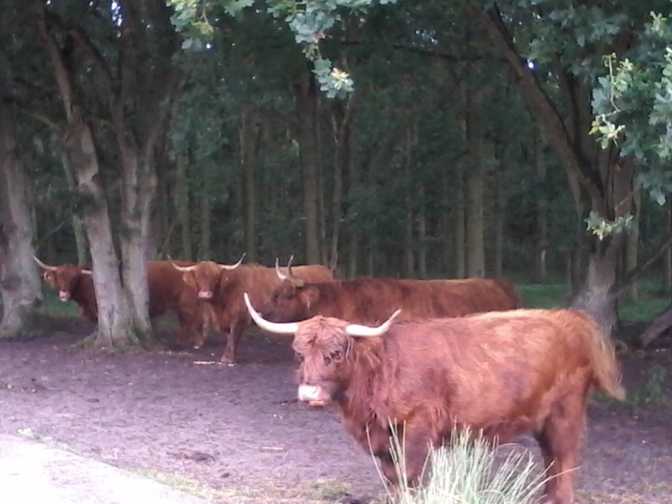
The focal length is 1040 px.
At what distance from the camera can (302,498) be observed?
7.39m

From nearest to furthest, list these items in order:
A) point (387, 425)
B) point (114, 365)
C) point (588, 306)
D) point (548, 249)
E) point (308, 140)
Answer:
1. point (387, 425)
2. point (588, 306)
3. point (114, 365)
4. point (308, 140)
5. point (548, 249)

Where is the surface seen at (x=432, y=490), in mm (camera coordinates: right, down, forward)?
(596, 1476, 6454)

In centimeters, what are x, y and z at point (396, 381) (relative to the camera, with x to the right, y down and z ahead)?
(41, 87, 699)

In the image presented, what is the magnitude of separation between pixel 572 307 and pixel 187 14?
5302 millimetres

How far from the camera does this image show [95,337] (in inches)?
619

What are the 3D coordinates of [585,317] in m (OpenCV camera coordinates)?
(1.90, 0.49, 7.92)

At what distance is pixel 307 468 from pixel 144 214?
25.9ft

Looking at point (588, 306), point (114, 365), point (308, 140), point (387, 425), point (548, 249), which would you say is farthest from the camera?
point (548, 249)

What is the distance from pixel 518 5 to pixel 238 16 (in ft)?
8.21

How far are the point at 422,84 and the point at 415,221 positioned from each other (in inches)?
168

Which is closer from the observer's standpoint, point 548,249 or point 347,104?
point 347,104

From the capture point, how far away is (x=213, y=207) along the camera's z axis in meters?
19.4

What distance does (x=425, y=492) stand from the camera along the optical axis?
255 inches

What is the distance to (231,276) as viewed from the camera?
15607 mm

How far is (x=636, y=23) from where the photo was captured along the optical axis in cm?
861

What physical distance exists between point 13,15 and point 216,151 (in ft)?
11.8

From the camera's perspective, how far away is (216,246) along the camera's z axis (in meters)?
18.4

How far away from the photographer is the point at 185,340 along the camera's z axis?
1660cm

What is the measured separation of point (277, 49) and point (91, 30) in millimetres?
5309

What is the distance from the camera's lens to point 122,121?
15.4 metres

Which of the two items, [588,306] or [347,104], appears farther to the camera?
[347,104]

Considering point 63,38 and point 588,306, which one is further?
point 63,38
